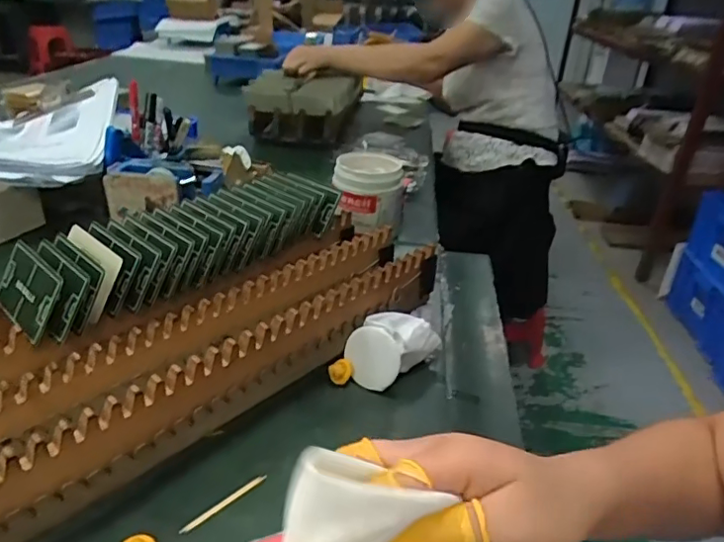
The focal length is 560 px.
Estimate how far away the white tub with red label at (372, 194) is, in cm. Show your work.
Edge pixels: (366, 151), (366, 232)
Physical size ≈ 10.8 cm
Apparent size = 232 - 151 = 81 px
Depth = focal length × physical size / apparent size = 560 × 10.8 / 81 = 74.7 cm
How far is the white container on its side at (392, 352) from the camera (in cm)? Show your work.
Edge pixels: (353, 380), (428, 322)
Physical size ≈ 8.2 cm
Apparent size = √((428 - 353)² + (380 - 322)²) = 95 px
Depth = focal length × physical size / apparent size = 560 × 8.2 / 95 = 48.3 cm
